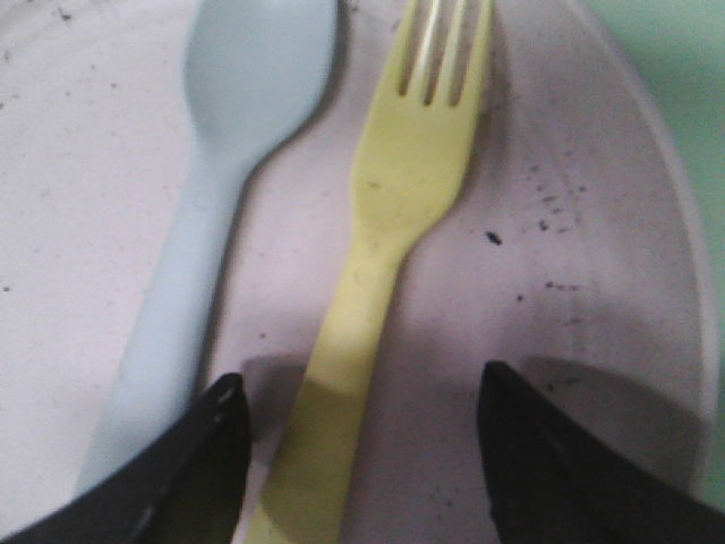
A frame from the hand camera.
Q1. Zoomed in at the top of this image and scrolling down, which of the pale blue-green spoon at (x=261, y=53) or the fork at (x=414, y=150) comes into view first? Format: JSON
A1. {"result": "the pale blue-green spoon"}

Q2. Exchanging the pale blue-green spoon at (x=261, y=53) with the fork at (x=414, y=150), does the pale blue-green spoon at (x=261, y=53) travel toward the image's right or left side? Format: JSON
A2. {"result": "right"}

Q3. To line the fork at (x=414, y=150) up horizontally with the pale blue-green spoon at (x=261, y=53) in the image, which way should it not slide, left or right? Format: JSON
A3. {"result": "right"}

